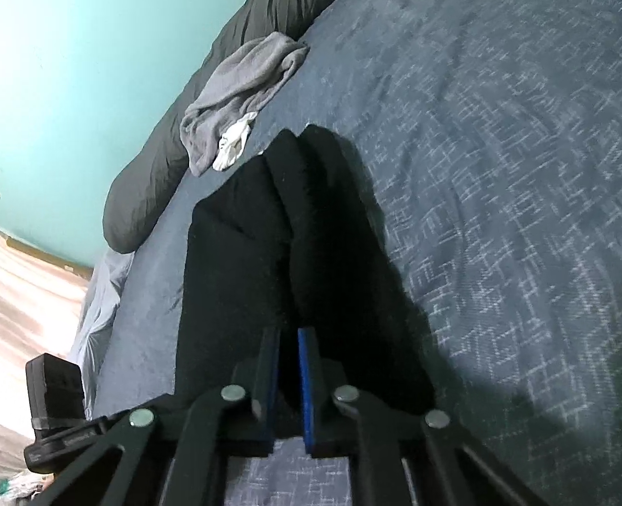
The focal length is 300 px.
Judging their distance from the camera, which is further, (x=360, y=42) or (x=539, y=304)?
(x=360, y=42)

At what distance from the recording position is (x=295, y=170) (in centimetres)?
22.7

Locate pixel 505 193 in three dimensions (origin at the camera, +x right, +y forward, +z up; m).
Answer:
(0.107, 0.133, 0.033)

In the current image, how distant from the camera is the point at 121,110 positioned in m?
0.985

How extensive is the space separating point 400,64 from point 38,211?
2.144 meters

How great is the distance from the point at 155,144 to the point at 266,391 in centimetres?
108.2

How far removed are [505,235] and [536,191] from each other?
3.1 cm

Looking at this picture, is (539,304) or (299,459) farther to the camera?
(299,459)

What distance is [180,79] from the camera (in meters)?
0.937

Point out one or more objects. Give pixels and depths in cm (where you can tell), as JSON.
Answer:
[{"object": "garment", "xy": [284, 229], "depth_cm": 20.7}, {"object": "teal wall", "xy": [49, 51]}]

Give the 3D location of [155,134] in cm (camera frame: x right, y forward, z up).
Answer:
(-57.9, 94.1, 45.9)

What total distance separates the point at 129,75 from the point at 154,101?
0.565 feet

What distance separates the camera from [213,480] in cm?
4.6

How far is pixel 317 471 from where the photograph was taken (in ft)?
0.483

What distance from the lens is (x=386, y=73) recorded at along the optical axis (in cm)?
26.5

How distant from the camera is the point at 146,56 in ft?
2.743

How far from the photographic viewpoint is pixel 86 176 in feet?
3.926
